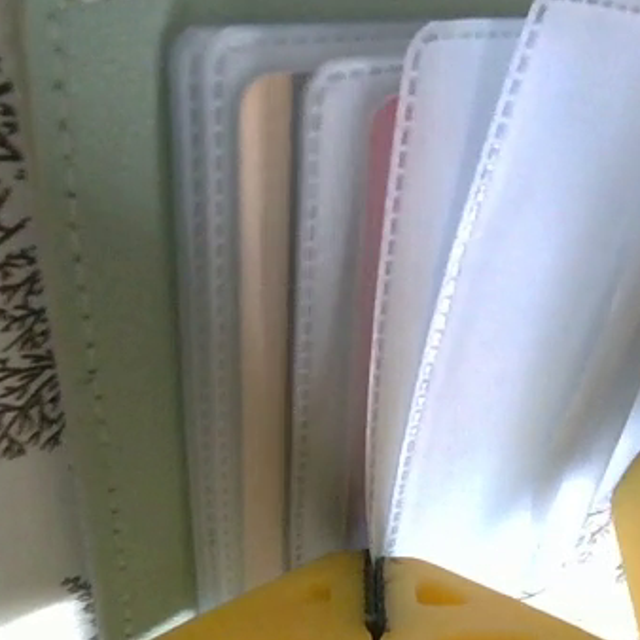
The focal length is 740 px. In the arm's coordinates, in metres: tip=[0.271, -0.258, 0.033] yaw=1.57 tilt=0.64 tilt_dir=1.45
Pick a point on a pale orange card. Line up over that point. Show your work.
Pale orange card: pixel (264, 324)
Spot straight below the gripper: (323, 538)
Error right in the image ≈ -0.006 m
Error up in the image ≈ 0.036 m
Image right, in the arm's axes = (cos(yaw), sin(yaw)) = (cos(1.57), sin(1.57)) = (0.001, 1.000)
Image up, in the arm's axes = (-sin(yaw), cos(yaw)) = (-1.000, 0.001)
Move = error right * image right + error up * image up = -0.006 * (0.001, 1.000) + 0.036 * (-1.000, 0.001) = (-0.036, -0.006) m
Target = tip + move = (0.271, -0.258) + (-0.036, -0.006) = (0.235, -0.264) m
Length of the move = sqrt((-0.036)^2 + (-0.006)^2) = 0.036 m
Lined up before moving (within 0.02 m)? 0.036 >= 0.02, so no
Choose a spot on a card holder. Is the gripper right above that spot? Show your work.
Card holder: pixel (110, 343)
Spot straight below the gripper: (323, 538)
Error right in the image ≈ -0.022 m
Error up in the image ≈ 0.038 m
Image right, in the arm's axes = (cos(yaw), sin(yaw)) = (cos(1.57), sin(1.57)) = (0.001, 1.000)
Image up, in the arm's axes = (-sin(yaw), cos(yaw)) = (-1.000, 0.001)
Move = error right * image right + error up * image up = -0.022 * (0.001, 1.000) + 0.038 * (-1.000, 0.001) = (-0.038, -0.022) m
Target = tip + move = (0.271, -0.258) + (-0.038, -0.022) = (0.233, -0.280) m
Length of the move = sqrt((-0.038)^2 + (-0.022)^2) = 0.044 m
Lined up (within 0.02 m)? 0.044 >= 0.02, so no
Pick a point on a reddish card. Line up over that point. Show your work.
Reddish card: pixel (375, 228)
Spot straight below the gripper: (323, 538)
Error right in the image ≈ 0.008 m
Error up in the image ≈ 0.044 m
Image right, in the arm's axes = (cos(yaw), sin(yaw)) = (cos(1.57), sin(1.57)) = (0.001, 1.000)
Image up, in the arm's axes = (-sin(yaw), cos(yaw)) = (-1.000, 0.001)
Move = error right * image right + error up * image up = 0.008 * (0.001, 1.000) + 0.044 * (-1.000, 0.001) = (-0.044, 0.008) m
Target = tip + move = (0.271, -0.258) + (-0.044, 0.008) = (0.227, -0.250) m
Length of the move = sqrt((-0.044)^2 + 0.008^2) = 0.045 m
Lined up before moving (within 0.02 m)? 0.045 >= 0.02, so no
